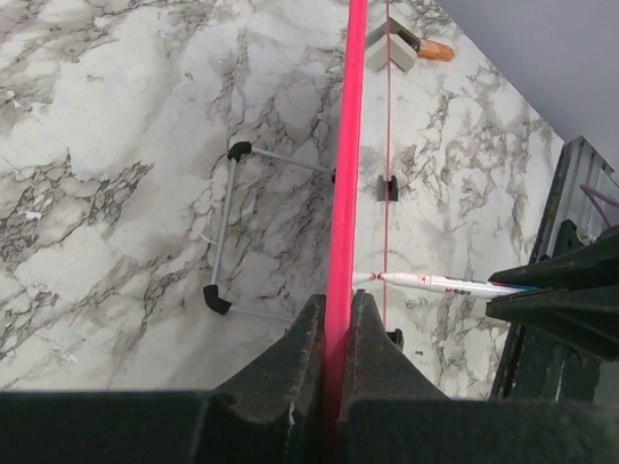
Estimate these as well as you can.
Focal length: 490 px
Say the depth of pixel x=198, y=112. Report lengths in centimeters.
44.5 centimeters

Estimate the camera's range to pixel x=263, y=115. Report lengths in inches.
18.9 inches

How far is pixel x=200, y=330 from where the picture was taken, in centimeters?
36.5 centimeters

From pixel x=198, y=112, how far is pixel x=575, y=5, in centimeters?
57.8 centimeters

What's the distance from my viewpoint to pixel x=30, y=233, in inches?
13.4 inches

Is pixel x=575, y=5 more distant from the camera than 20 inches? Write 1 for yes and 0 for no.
1

